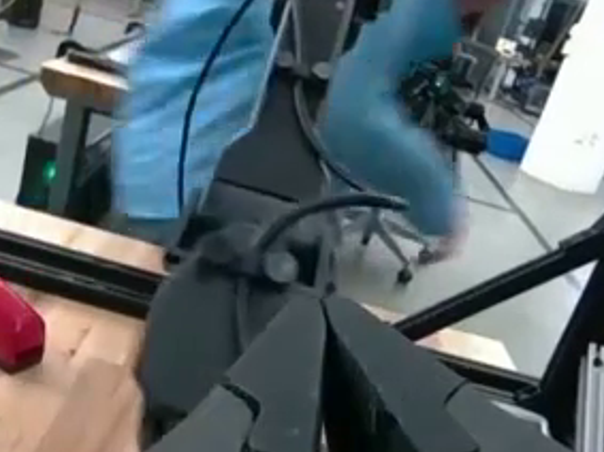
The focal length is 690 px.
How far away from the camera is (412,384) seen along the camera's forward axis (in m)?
0.07

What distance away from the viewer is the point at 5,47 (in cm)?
487.2

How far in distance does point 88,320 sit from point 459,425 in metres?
0.68

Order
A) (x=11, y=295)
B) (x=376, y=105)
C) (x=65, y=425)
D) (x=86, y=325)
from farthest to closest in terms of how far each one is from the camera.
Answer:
(x=86, y=325)
(x=11, y=295)
(x=65, y=425)
(x=376, y=105)

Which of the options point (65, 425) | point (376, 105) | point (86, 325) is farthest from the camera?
point (86, 325)

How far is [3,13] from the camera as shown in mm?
5048

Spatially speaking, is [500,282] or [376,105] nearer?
[376,105]

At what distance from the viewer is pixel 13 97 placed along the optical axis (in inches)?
154.36

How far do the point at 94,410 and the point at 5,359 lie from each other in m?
0.09

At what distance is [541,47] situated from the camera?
16.017 ft

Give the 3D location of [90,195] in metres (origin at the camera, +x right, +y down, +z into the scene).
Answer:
(-0.644, -0.095, 2.072)

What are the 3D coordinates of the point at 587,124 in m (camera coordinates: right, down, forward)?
(1.972, -0.704, 4.849)

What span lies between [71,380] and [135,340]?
98 mm

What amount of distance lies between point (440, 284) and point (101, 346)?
107.55 inches

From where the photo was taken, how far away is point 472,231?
4.05 metres

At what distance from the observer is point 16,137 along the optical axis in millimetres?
3371

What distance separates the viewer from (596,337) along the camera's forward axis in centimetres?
72.8

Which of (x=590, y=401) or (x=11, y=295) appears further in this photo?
(x=590, y=401)

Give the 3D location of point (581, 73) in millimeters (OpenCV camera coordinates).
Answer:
(1894, -1040, 4752)

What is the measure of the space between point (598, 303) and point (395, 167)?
0.42 metres

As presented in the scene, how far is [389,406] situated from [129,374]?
60.4 cm

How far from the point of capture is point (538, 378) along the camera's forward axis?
0.79 m
